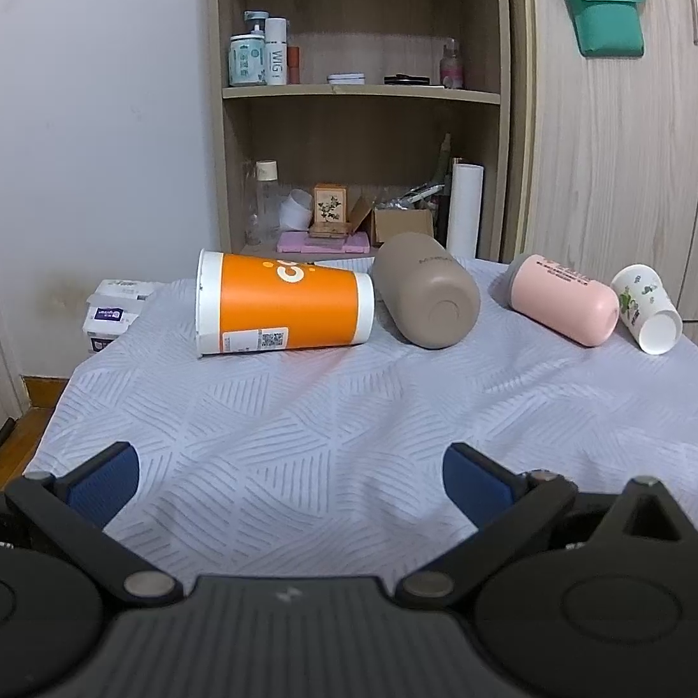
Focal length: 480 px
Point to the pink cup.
[564, 308]

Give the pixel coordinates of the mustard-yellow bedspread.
Not in this picture

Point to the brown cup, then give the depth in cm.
[426, 297], 35cm

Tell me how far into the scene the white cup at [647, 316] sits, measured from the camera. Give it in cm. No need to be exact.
35cm

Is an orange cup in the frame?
Yes

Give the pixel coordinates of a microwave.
Not found

